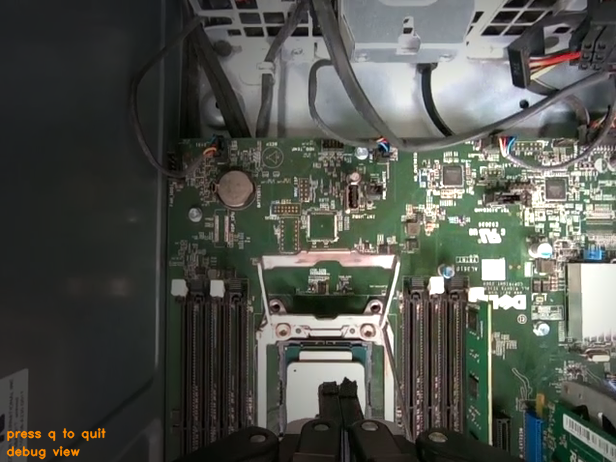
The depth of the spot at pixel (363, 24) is 5in.
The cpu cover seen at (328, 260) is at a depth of 8in.
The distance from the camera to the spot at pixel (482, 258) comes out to 8in.
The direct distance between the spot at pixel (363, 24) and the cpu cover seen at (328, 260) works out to 5in.
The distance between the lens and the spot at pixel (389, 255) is 8in.
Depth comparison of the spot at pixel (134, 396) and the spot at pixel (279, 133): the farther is the spot at pixel (279, 133).
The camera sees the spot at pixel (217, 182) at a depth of 8in.
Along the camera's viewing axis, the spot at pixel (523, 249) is 8in out.
